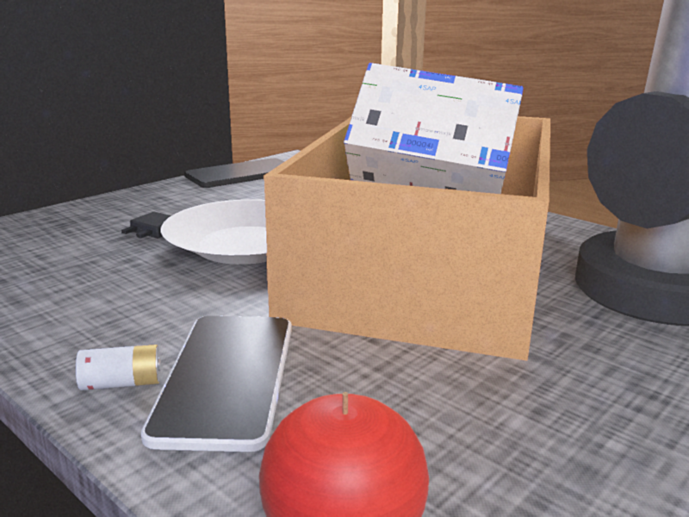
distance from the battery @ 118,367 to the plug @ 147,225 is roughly 29.4 centimetres
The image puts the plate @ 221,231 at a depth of 71.4 centimetres.
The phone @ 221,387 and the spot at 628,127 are 36.4 centimetres apart.
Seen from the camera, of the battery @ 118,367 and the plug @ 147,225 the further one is the plug.
